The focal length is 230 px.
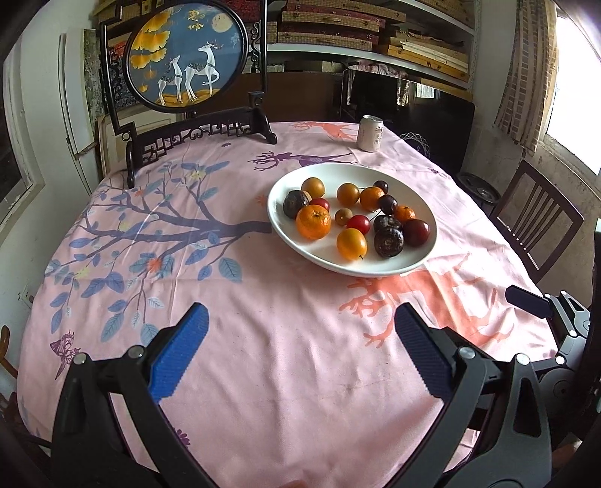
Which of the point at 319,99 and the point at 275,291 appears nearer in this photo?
the point at 275,291

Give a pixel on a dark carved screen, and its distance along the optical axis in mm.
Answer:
[187,56], 357 mm

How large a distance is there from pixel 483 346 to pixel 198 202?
0.477 meters

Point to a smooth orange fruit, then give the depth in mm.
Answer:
(351, 244), 266 mm

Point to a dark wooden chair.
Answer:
[537, 221]

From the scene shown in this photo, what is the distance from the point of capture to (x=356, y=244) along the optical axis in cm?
26.6

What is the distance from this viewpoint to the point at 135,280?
245mm

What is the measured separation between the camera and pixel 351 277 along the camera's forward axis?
0.272 metres

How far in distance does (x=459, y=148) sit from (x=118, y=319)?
182.5cm

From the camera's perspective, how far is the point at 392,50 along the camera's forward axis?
35.23 inches

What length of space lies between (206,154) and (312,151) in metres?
0.259

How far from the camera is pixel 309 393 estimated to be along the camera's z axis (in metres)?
0.176

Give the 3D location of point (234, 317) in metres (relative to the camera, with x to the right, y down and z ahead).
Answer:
(-0.070, 0.084, 0.228)

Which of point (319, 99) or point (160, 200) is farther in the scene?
point (319, 99)

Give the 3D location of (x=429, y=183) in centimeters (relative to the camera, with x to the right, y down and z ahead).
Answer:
(29.2, -12.4, 45.3)

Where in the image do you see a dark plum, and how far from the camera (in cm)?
(416,231), 28.6 cm

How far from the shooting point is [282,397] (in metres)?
0.171

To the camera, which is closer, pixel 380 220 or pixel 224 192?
pixel 380 220

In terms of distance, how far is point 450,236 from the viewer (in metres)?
0.331

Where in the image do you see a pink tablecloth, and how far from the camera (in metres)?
(263, 356), 0.200 metres

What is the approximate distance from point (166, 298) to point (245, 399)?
14.7 centimetres

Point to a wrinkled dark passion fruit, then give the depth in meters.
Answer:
[294,203], 0.315 meters

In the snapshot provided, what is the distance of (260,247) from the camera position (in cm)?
30.0
